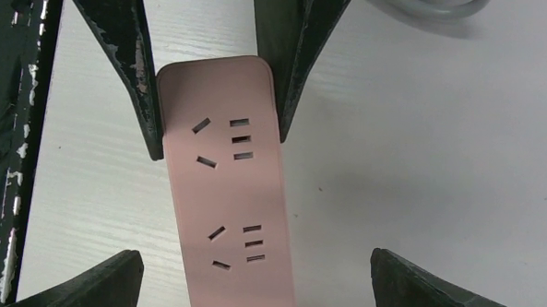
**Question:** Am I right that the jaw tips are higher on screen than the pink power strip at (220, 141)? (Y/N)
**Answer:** N

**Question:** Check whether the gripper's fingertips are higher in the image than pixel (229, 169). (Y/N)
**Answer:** N

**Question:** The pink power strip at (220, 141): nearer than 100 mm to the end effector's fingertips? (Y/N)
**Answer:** Y

